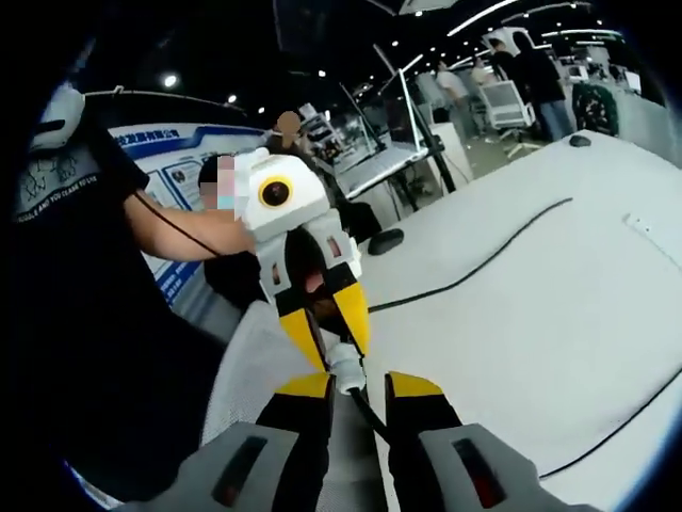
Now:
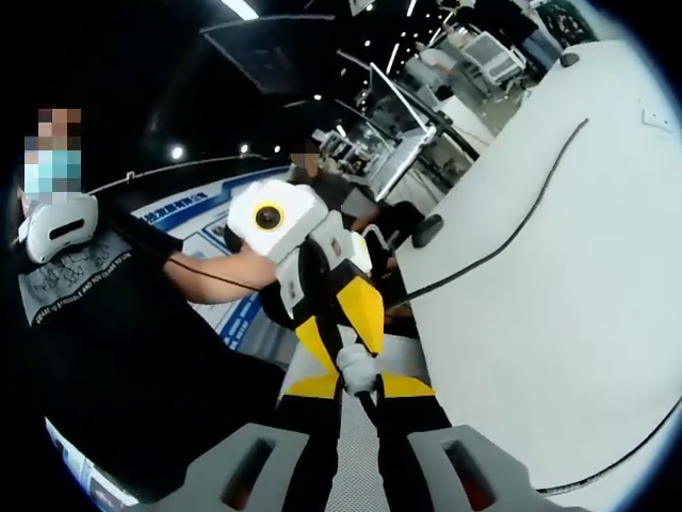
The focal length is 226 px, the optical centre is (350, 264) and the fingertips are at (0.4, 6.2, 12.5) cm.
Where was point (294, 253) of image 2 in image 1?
[282, 236]
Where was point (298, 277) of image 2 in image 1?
[284, 264]
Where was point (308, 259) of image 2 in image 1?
[296, 248]
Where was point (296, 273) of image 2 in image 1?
[282, 258]
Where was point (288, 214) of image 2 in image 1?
[295, 197]
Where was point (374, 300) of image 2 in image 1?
[365, 307]
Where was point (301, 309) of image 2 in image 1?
[285, 298]
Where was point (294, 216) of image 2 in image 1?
[301, 201]
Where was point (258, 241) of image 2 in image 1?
[253, 213]
